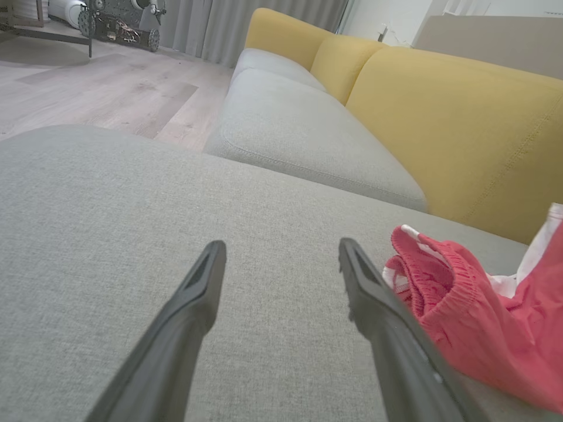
> i need the depth for the spot at [305, 89]
Answer in inches. Digits only.
51.4
> How much distance lies between the spot at [305, 89] and the spot at [268, 27], point to point? Answer in inches. Digits only.
65.2
> Is the spot at [46, 227] nearer to the point the photo was taken from than the spot at [153, 94]? True or false?
true
> In this picture, how far from the camera is the spot at [480, 48]? Answer in inches. Digits only.
46.5
